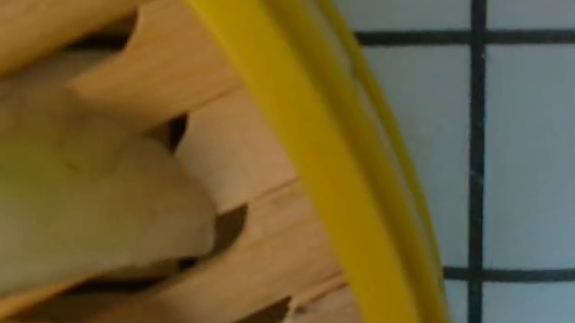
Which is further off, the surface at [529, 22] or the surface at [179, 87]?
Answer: surface at [529, 22]
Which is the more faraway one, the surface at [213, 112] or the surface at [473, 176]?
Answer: surface at [473, 176]
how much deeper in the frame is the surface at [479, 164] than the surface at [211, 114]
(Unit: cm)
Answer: 2.7
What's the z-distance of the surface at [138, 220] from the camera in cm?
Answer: 10.3
